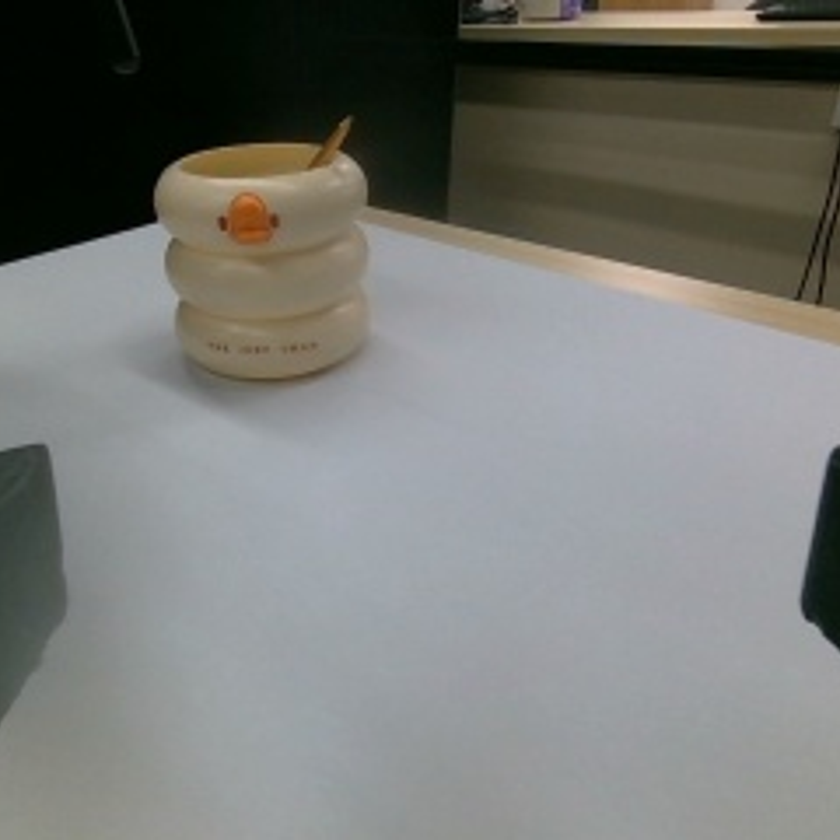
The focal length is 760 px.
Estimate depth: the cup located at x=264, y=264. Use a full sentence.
From where the picture was taken, the cup located at x=264, y=264 is about 344 mm away.
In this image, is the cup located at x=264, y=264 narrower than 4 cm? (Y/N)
N
